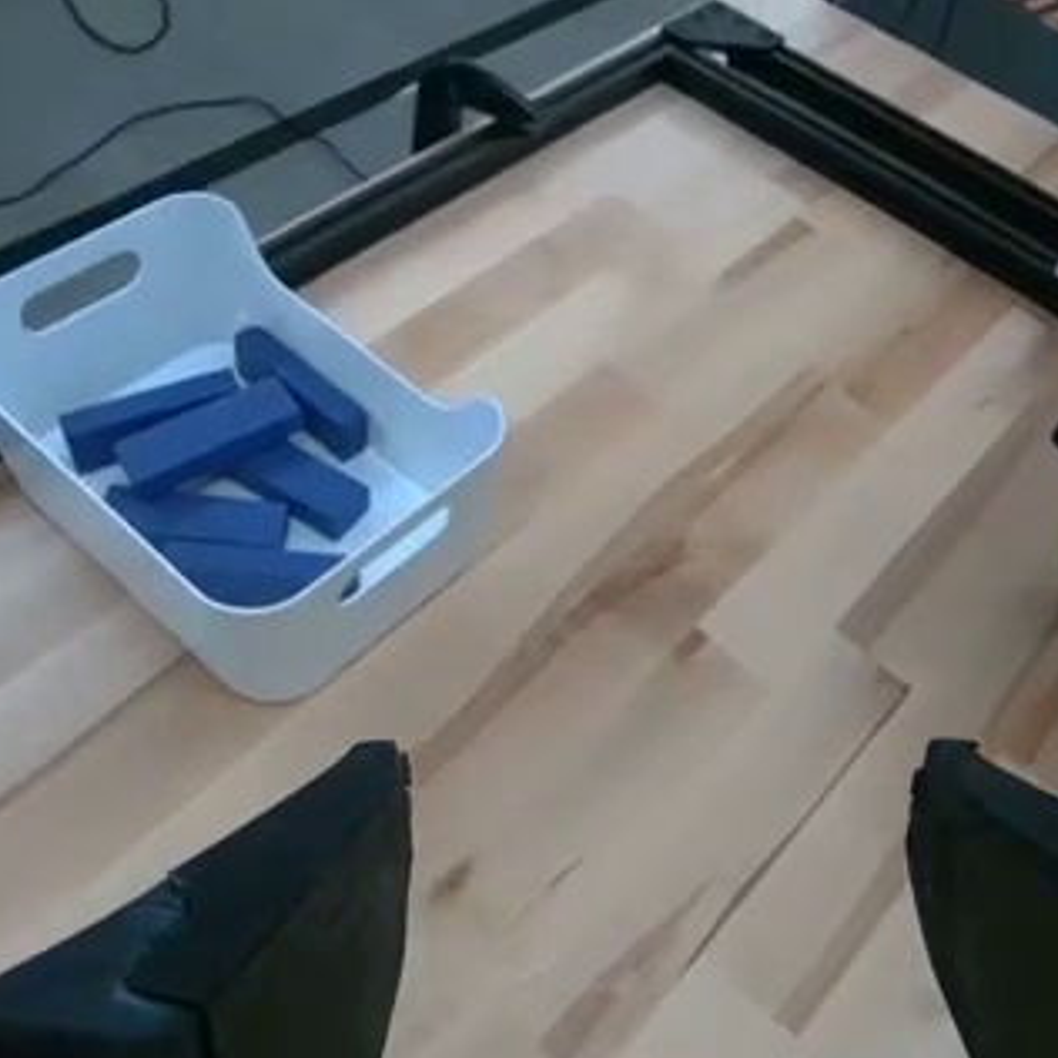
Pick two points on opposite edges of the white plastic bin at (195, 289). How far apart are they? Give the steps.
Physical span ≈ 20.7 cm
Opposite edges: (56, 251), (420, 602)
Span in pixels = √((420 - 56)² + (602 - 251)²) = 506 px
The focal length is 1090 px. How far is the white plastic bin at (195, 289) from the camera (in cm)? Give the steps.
Distance = focal length · physical span / span in pixels = 1090 · 20.7 / 506 = 44.6 cm
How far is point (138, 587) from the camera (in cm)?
41.4
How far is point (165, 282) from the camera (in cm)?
47.7
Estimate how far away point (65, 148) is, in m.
1.90
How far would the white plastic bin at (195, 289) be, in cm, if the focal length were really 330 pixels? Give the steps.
Distance = focal length · physical span / span in pixels = 330 · 20.7 / 506 = 13.5 cm
